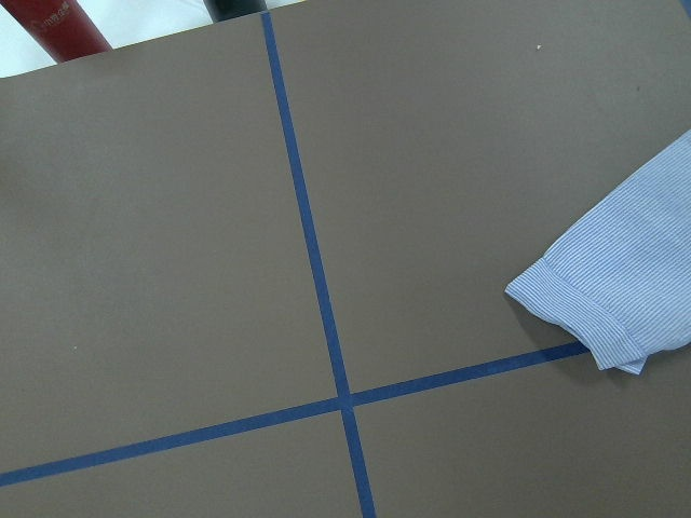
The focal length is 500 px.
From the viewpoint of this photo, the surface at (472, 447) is 381 mm away.
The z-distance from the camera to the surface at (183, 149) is 476 mm.
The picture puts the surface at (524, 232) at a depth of 424 mm.
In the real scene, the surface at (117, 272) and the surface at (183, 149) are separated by 129 mm, point to point.
